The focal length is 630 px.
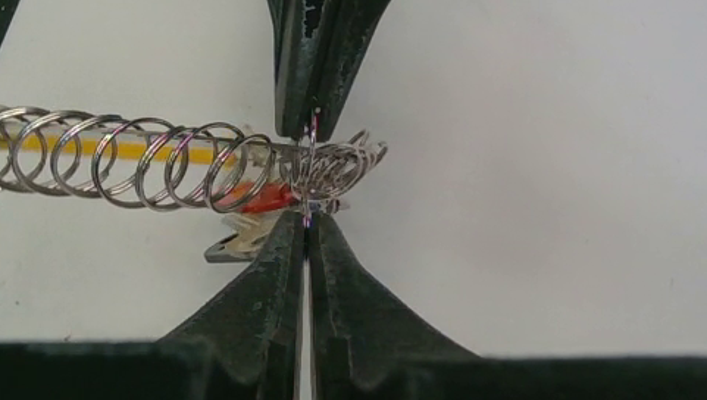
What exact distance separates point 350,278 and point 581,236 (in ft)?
1.360

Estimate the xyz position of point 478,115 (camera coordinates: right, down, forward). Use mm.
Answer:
(83, -58, 429)

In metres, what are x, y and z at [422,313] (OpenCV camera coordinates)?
(0.041, 0.068, 0.393)

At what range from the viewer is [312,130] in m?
0.154

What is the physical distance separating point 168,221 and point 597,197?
33.6 cm

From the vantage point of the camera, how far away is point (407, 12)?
1.308 feet

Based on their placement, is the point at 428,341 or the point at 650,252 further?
the point at 650,252

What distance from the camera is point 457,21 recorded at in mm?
424

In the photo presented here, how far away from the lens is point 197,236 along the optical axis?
31.4cm

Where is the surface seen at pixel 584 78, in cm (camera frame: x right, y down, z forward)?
(17.8, -9.5, 49.6)

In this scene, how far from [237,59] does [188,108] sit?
0.039m

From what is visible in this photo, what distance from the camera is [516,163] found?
446mm

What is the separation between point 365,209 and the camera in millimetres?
372

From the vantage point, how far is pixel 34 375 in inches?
1.28

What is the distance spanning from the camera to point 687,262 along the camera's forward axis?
55.8 cm

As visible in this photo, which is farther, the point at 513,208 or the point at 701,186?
the point at 701,186

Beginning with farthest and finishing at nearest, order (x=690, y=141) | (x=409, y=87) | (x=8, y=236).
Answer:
(x=690, y=141)
(x=409, y=87)
(x=8, y=236)

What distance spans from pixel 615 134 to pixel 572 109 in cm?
5.3

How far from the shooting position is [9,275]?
265 mm

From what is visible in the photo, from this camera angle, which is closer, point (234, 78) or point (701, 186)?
point (234, 78)

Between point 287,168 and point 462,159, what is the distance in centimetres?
27.4

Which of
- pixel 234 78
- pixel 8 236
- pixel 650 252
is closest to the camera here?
pixel 8 236

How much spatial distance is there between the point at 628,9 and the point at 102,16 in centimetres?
43.5
